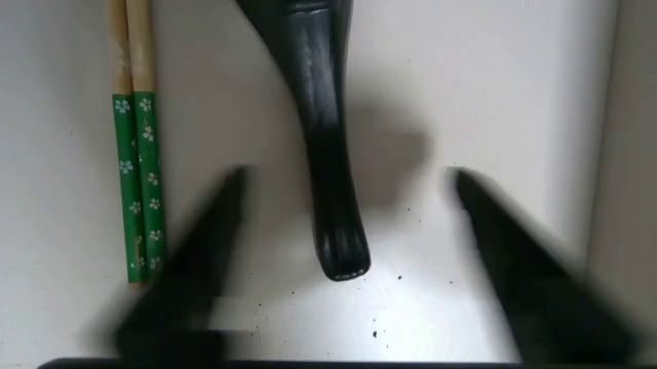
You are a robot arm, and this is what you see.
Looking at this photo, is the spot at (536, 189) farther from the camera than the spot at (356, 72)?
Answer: Yes
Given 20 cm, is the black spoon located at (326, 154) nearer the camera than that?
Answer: Yes
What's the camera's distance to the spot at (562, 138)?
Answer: About 16.0 cm
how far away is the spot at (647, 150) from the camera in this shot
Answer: About 14.4 cm
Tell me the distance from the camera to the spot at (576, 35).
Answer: About 14.9 cm
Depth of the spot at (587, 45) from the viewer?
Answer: About 15.1 cm
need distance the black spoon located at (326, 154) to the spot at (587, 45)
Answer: About 13.3 cm
